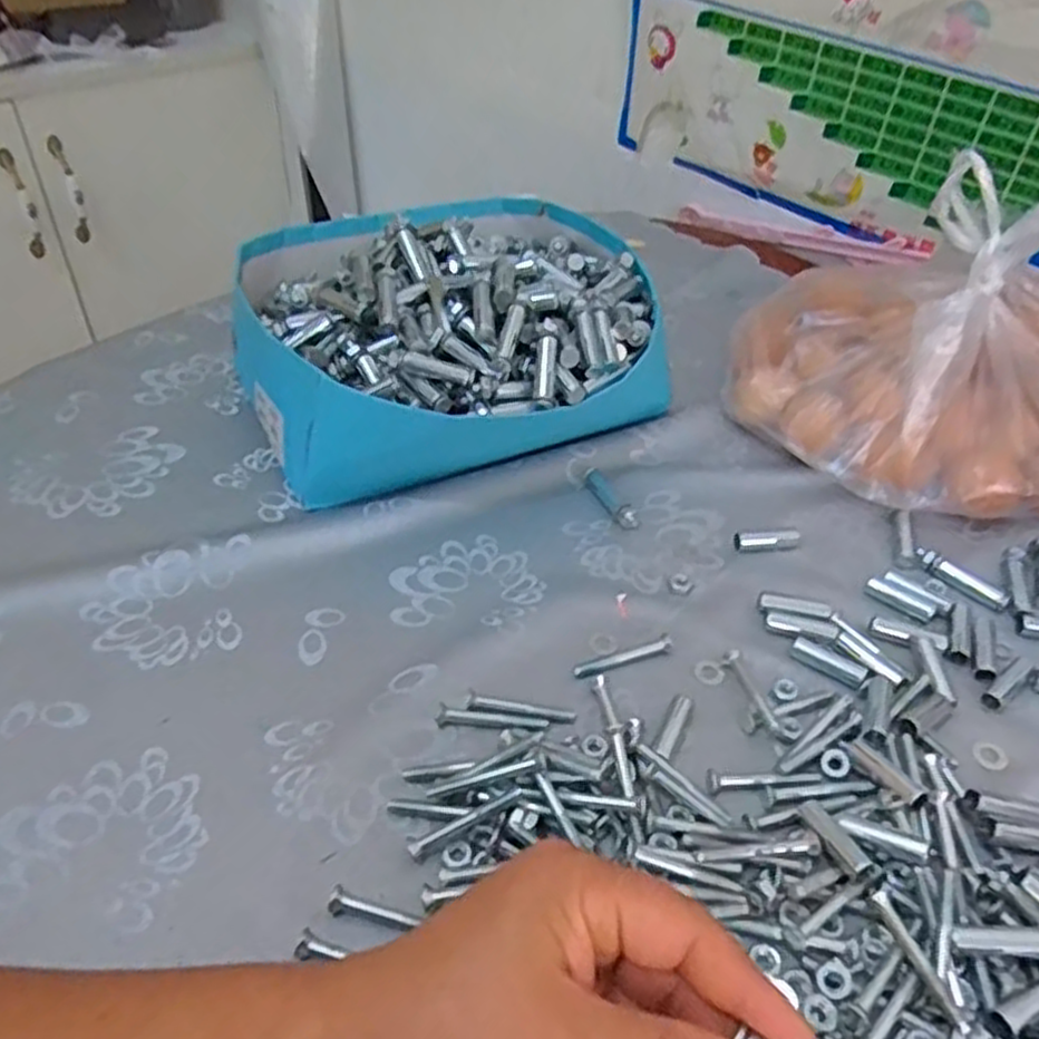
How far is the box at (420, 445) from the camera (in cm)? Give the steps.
Opposite edges: (242, 387), (648, 274)
True size ≈ 30.1 cm
Apparent size = √((648 − 242)² + (387 − 274)²) = 421 px
Focal length ≈ 830 px
Depth = focal length × true size / apparent size = 830 × 30.1 / 421 = 59.3 cm
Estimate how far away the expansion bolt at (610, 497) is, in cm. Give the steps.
Opposite edges: (585, 474), (635, 528)
True size ≈ 4.8 cm
Apparent size = √((635 − 585)² + (528 − 474)²) = 74 px
Depth = focal length × true size / apparent size = 830 × 4.8 / 74 = 53.8 cm
